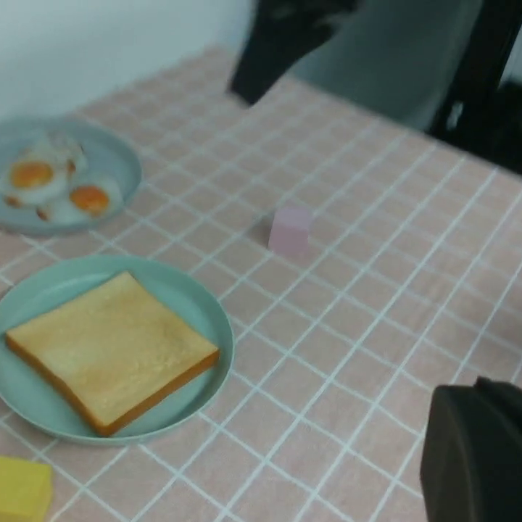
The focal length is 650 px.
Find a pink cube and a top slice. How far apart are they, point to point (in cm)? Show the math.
Pink cube: at (288, 243), depth ≈ 67.7 cm
Top slice: at (114, 349), depth ≈ 49.7 cm
Offset across the image ≈ 17.4 cm
Depth offset = 67.7 − 49.7 = 18.0 cm
Straight-line distance = √(offset across the image² + depth offset²) = √(17.4² + 18.0²) = 25.0 cm
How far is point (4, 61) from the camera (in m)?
0.68
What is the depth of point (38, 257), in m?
0.62
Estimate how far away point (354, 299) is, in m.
0.65
